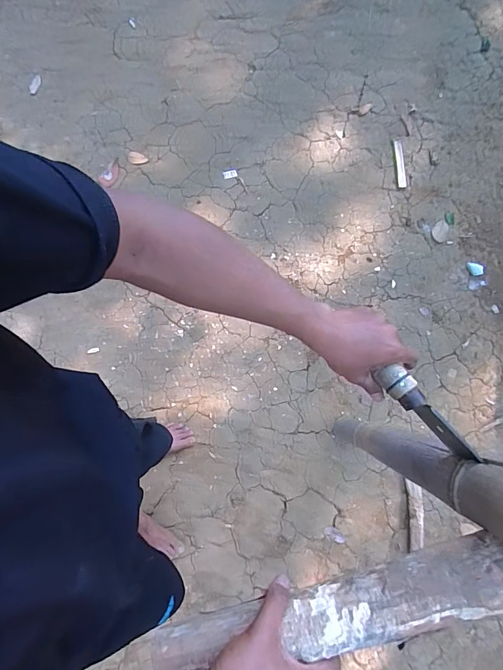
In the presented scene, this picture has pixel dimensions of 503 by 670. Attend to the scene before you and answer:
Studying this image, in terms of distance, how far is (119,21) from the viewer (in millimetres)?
1611

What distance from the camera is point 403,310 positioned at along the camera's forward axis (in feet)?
4.72

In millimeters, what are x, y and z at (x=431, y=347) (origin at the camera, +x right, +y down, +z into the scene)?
(642, 44, 1408)

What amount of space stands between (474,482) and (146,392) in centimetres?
109.1

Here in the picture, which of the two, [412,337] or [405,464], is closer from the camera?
[405,464]

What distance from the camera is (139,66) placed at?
1.56 metres

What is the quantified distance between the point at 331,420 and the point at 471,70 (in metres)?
1.61

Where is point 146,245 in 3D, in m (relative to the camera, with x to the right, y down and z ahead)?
(-0.079, -0.067, 0.295)

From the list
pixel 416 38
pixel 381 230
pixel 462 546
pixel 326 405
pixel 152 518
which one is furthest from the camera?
pixel 416 38

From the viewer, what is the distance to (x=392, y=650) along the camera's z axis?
1204mm

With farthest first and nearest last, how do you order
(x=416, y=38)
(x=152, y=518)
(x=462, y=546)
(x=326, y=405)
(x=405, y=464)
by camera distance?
(x=416, y=38), (x=326, y=405), (x=152, y=518), (x=405, y=464), (x=462, y=546)

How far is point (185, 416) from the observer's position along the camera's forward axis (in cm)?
132.0

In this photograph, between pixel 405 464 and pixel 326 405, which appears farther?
pixel 326 405

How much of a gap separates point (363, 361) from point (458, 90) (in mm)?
1780

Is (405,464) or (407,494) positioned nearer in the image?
(405,464)

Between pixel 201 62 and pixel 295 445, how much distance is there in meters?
1.55

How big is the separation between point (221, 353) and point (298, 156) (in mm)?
844

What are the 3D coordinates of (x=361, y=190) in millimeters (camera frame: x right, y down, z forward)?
(428, -562, 1531)

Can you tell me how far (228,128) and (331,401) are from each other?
1129 millimetres

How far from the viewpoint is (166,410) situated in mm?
1318

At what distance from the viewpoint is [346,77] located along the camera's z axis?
1.65 meters

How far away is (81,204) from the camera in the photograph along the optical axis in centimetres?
23.9

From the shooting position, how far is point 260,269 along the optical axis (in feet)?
1.19
